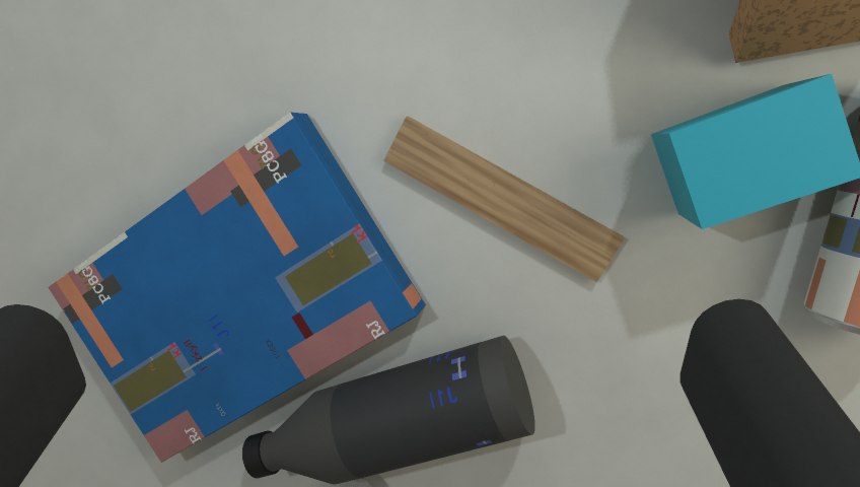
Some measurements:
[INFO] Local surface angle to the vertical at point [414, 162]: 90 degrees
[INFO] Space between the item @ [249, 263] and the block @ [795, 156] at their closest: 0.174 m
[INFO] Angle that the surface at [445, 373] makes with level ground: 53 degrees
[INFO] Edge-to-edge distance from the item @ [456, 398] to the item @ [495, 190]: 0.059 m
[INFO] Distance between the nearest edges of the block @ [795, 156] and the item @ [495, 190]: 0.035 m
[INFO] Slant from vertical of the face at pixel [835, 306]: 40 degrees
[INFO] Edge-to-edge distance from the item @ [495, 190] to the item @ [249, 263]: 0.030 m
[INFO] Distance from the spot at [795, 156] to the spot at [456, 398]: 0.223 m
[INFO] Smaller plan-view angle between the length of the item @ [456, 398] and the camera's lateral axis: 21 degrees
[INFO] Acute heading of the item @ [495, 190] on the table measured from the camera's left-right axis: 28 degrees
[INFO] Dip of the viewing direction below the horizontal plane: 75 degrees
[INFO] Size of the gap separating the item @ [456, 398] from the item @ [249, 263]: 0.010 m
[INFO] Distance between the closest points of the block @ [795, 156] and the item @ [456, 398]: 0.131 m
